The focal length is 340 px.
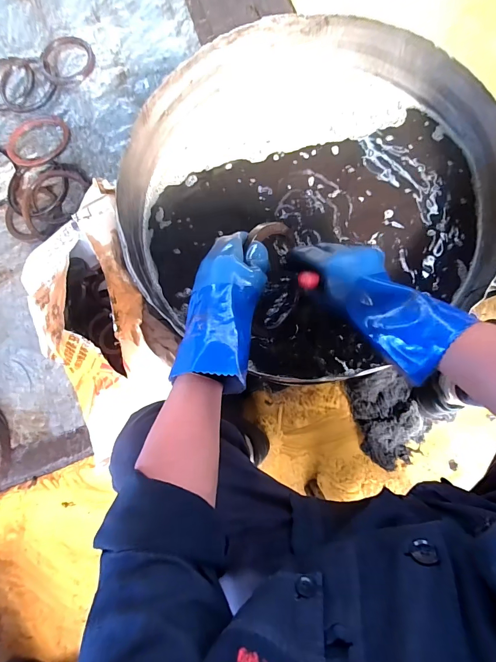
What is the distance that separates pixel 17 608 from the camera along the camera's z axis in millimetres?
777

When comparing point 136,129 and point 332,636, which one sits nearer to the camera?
point 332,636

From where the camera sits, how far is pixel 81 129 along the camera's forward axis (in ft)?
2.88

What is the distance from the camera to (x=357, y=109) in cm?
57.0

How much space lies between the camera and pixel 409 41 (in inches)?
19.86

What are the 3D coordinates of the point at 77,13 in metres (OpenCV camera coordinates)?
(-0.467, -0.868, 0.921)

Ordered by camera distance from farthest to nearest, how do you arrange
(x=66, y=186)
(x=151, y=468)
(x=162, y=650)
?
(x=66, y=186) > (x=151, y=468) > (x=162, y=650)

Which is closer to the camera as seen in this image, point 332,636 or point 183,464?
point 332,636

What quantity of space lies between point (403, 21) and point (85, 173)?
3.087 ft

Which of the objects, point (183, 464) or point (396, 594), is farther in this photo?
point (183, 464)

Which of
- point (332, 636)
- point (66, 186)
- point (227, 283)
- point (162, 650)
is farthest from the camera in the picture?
point (66, 186)

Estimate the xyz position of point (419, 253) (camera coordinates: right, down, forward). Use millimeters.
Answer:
(273, -123, 536)

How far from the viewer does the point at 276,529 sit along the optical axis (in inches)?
15.14

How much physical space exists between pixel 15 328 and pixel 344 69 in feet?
2.91

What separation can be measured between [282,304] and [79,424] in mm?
568

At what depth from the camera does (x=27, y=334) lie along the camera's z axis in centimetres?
80.7

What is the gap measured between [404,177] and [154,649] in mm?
646

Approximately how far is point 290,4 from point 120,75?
1.646 feet

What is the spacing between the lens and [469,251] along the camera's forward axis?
531 millimetres

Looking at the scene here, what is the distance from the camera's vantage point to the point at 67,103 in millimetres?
891

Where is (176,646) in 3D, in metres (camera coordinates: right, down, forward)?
(-0.043, 0.192, 0.205)

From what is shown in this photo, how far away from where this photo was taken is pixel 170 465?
1.000 ft

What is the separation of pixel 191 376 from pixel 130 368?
0.32m
